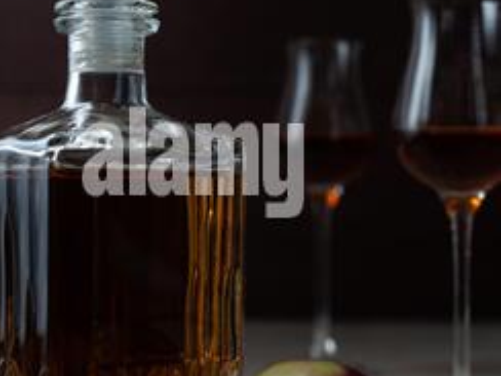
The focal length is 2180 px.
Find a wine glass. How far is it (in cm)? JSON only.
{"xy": [327, 148], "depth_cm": 119.2}
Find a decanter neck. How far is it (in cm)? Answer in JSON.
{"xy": [107, 44], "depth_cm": 77.0}
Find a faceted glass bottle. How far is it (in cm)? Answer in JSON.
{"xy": [99, 264], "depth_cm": 74.4}
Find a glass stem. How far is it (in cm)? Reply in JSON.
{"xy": [460, 311], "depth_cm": 92.7}
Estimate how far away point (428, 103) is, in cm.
91.5
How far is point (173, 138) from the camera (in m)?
0.77
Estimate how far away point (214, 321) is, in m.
0.78
